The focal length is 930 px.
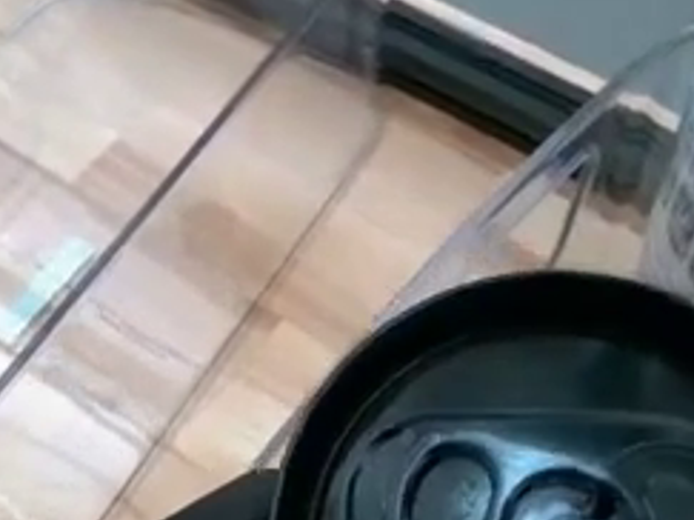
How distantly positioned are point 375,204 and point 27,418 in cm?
12.3

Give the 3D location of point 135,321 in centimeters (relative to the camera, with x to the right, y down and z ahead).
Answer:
(-6.3, 1.9, 29.0)

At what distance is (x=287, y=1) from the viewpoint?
34.7 centimetres

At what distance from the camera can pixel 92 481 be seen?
26.2cm

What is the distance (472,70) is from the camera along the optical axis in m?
0.311

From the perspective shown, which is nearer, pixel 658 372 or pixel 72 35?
pixel 658 372

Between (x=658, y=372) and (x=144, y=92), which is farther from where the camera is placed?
(x=144, y=92)

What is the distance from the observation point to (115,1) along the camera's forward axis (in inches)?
14.61

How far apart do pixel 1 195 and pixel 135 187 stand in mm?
44

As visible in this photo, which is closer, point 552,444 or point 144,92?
point 552,444

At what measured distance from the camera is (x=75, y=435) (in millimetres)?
270

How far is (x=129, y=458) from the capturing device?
0.868 ft

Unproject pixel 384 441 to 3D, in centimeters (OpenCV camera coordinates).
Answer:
(0.4, 1.8, 8.9)

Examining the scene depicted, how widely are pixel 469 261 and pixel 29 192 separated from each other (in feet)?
0.483

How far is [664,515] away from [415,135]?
0.249m

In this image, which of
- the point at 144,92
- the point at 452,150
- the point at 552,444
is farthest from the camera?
the point at 144,92

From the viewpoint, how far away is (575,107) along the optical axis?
0.983 feet

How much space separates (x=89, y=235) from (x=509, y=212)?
0.441 ft

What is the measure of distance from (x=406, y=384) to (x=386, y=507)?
13mm

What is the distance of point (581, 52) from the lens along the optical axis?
1537mm

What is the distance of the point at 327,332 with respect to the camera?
281 millimetres

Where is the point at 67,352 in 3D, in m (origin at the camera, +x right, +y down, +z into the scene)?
(-0.082, 0.028, 0.286)

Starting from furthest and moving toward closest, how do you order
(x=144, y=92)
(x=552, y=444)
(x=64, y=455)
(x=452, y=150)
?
(x=144, y=92)
(x=452, y=150)
(x=64, y=455)
(x=552, y=444)
